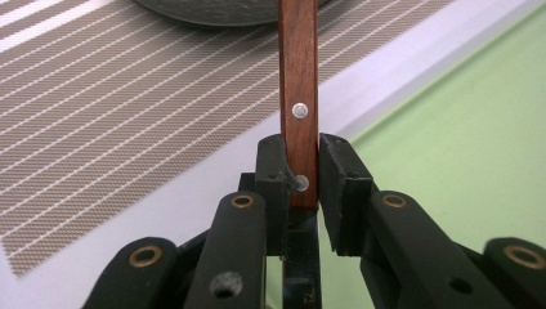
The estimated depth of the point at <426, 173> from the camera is 0.170 m.
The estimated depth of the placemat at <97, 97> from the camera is 0.187 m.
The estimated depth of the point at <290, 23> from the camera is 0.098 m.
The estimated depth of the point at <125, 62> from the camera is 0.196 m.
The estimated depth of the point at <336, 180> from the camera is 0.078 m.
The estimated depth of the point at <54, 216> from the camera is 0.160 m.
